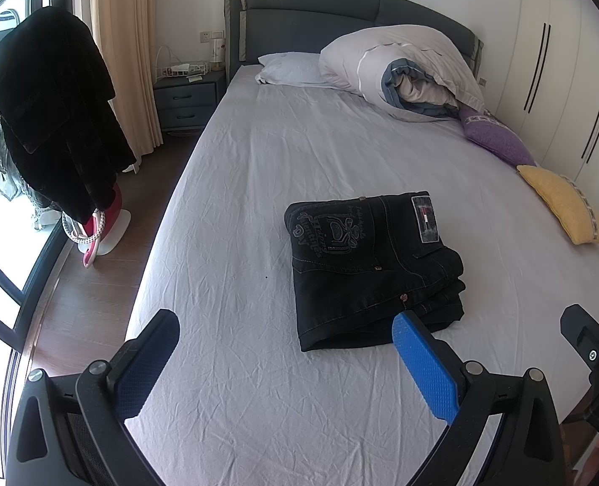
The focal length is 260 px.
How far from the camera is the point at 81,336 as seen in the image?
2.266 ft

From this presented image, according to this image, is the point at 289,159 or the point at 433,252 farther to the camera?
the point at 289,159

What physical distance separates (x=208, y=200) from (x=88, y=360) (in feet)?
2.679

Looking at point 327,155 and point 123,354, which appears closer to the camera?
point 123,354

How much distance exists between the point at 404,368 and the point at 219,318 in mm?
230

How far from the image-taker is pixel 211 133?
61.2cm

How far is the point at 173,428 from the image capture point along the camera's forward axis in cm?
19.0

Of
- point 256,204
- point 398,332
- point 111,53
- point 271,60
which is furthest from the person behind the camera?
point 271,60

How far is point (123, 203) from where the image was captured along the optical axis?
1105 millimetres

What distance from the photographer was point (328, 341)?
10.88 inches

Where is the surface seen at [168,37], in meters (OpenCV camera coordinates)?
(-0.836, -1.346, 1.127)

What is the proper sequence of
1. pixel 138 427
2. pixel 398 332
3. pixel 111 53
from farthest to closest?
pixel 111 53 > pixel 138 427 > pixel 398 332

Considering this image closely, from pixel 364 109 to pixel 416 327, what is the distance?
966mm

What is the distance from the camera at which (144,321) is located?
10.55 inches

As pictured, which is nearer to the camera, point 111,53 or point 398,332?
point 398,332

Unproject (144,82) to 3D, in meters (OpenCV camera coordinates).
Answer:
(-0.856, -0.906, 1.062)

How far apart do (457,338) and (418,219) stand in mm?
187

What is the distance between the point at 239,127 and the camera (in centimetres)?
65.1

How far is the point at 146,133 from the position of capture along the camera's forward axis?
1.210 m

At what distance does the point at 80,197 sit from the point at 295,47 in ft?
4.555

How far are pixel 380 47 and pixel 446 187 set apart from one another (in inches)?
23.77

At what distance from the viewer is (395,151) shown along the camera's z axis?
66.2 centimetres

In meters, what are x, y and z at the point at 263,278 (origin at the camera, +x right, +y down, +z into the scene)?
(-0.047, 0.047, 0.337)
